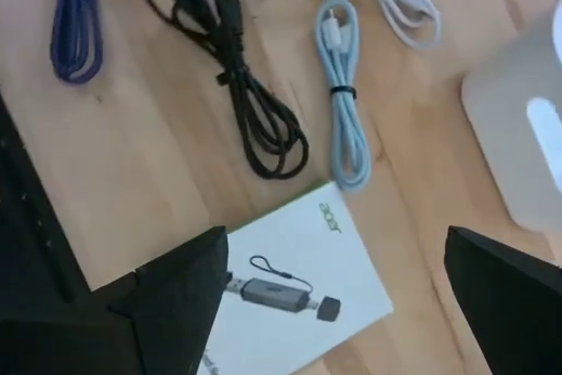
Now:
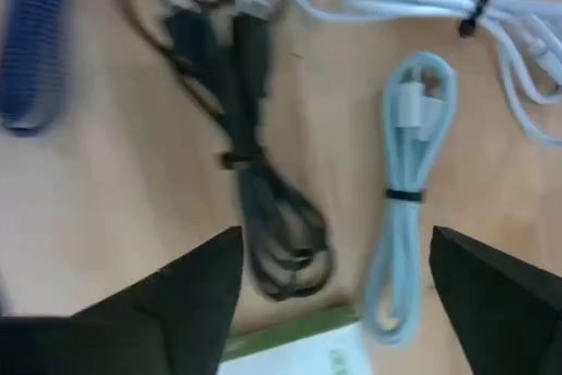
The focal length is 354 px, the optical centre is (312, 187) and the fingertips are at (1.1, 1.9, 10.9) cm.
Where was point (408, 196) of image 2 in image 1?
[345, 89]
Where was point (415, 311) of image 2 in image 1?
[367, 164]
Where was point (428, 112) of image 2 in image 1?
[343, 34]
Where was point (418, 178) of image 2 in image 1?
[348, 78]
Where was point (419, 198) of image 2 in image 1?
[352, 92]
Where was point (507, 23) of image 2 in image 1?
out of view
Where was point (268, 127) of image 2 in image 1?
[247, 53]
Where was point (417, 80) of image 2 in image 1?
[332, 17]
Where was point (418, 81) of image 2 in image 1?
[333, 18]
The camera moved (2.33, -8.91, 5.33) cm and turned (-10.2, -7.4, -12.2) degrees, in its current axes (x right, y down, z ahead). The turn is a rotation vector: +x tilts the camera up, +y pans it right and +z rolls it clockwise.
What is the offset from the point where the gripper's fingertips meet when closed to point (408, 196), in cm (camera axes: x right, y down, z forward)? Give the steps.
In image 1: (345, 89)
Lens distortion: small
Corrected for the turn = (345, 89) rotated by (10.2, 7.4, 12.2) degrees = (425, 29)
Parallax in y = 29 - 196 = -167 px
Pixels from centre = 29 - 187 = -158 px
Depth = (focal length * move down - pixels from centre * move ahead) / parallax = (354 * (-8.91) - (-158) * 5.33) / (-167) = (-3154.14 - (-842.14)) / (-167) = -2312 / (-167) = 13.8 cm
Right of the camera = (x - centre x) * depth / focal length = (408 - 312) * 13.8 / 354 = 3.7 cm
Down from the camera = (y - centre y) * depth / focal length = (196 - 187) * 13.8 / 354 = 0.4 cm
Offset = (right, down, depth) - fingertips = (3.7, 0.4, 13.8) - (1.1, 1.9, 10.9) = (2.6, -1.5, 2.9) cm
Is that point where the fingertips would close? no
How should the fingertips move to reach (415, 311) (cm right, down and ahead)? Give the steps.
In image 1: (367, 164)
Lens distortion: small
Corrected for the turn = (367, 164) rotated by (10.2, 7.4, 12.2) degrees = (428, 116)
Parallax in y = 116 - 311 = -195 px
Pixels from centre = 116 - 187 = -71 px
Depth = (focal length * move down - pixels from centre * move ahead) / parallax = (354 * (-8.91) - (-71) * 5.33) / (-195) = (-3154.14 - (-378.43)) / (-195) = -2775.71 / (-195) = 14.2 cm
Right of the camera = (x - centre x) * depth / focal length = (415 - 312) * 14.2 / 354 = 4.1 cm
Down from the camera = (y - centre y) * depth / focal length = (311 - 187) * 14.2 / 354 = 5.0 cm
Offset = (right, down, depth) - fingertips = (4.1, 5.0, 14.2) - (1.1, 1.9, 10.9) = (3.0, 3.1, 3.3) cm
Is that point where the fingertips would close? no
